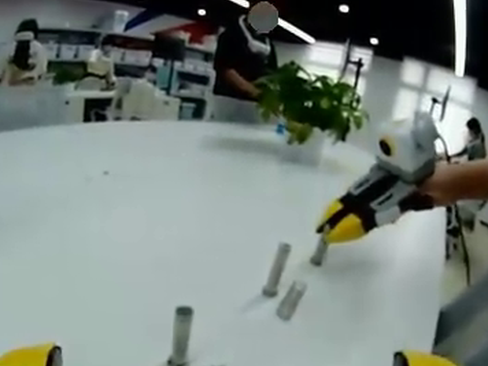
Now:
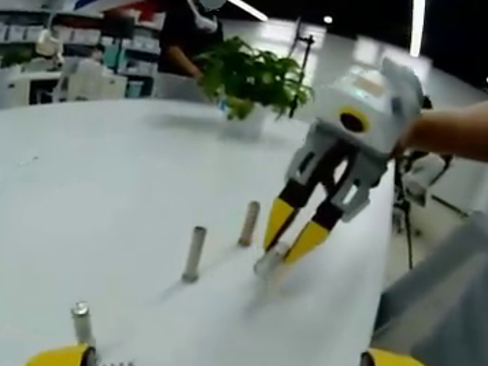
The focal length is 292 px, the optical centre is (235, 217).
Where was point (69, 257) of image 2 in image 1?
[150, 269]
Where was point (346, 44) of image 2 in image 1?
[393, 66]
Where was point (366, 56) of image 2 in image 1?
[413, 78]
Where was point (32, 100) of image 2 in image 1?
[86, 117]
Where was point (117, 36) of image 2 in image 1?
[168, 58]
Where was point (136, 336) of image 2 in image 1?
[222, 346]
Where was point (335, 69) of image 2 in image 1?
[383, 91]
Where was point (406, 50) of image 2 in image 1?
[451, 70]
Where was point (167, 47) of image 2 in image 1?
[224, 70]
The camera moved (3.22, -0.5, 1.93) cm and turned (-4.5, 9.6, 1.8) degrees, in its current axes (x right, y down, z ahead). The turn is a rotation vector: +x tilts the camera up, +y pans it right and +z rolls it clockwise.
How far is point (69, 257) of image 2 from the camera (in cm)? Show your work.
Match in image 1: (150, 269)
Lens distortion: too large to triangulate
Depth ~ 25.9 cm
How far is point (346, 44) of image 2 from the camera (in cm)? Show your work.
Match in image 1: (393, 66)
Lens distortion: too large to triangulate
Depth ~ 405.0 cm
